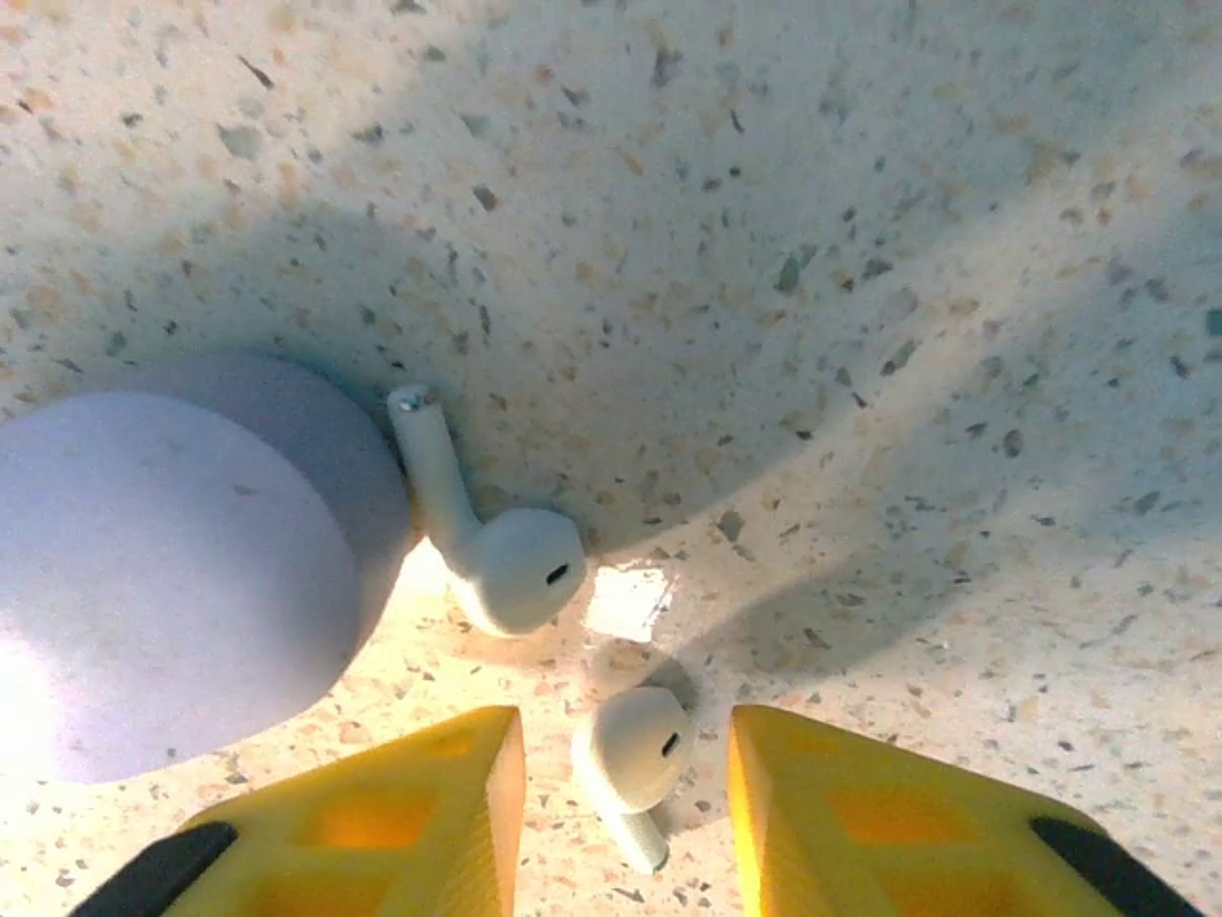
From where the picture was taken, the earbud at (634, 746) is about 9.8 centimetres away.
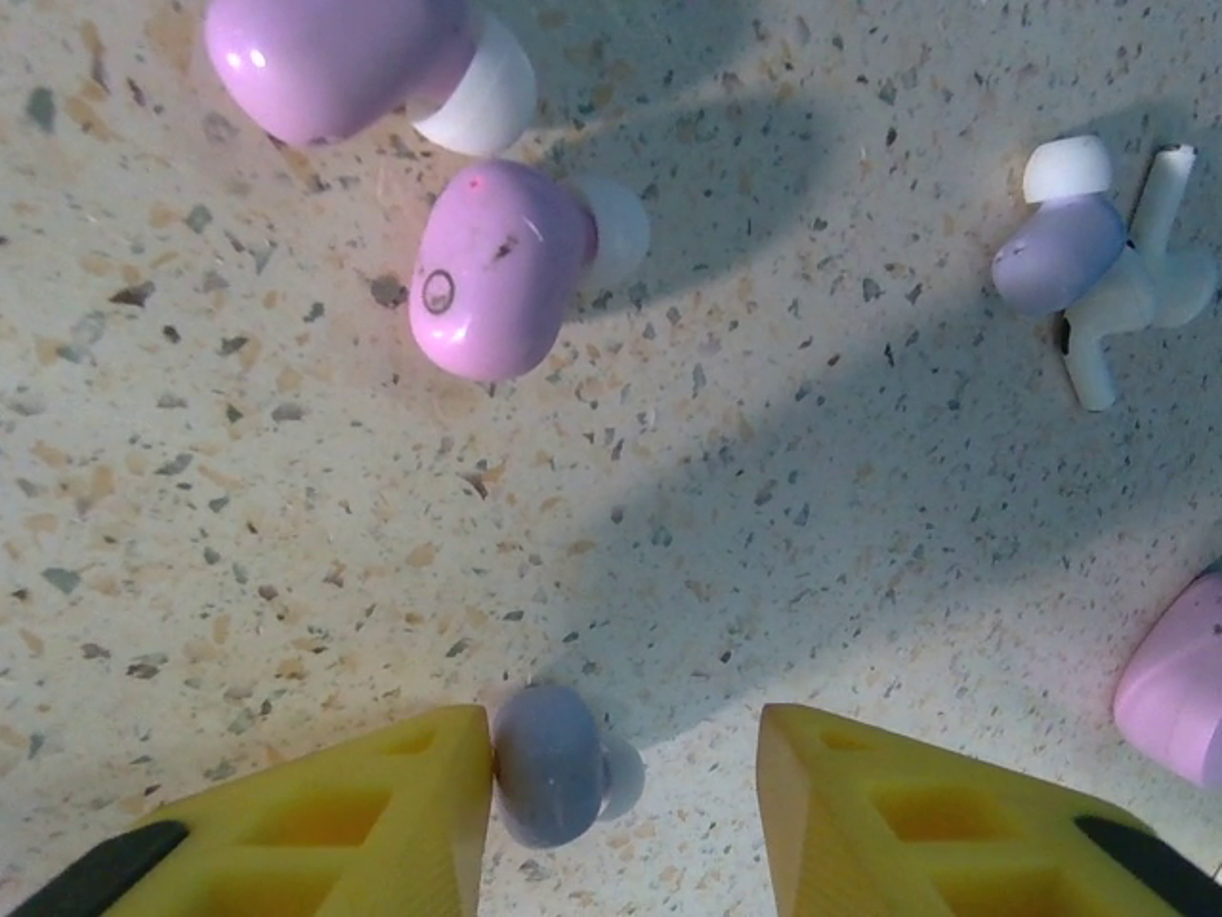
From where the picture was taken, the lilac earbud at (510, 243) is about 6.8 centimetres away.
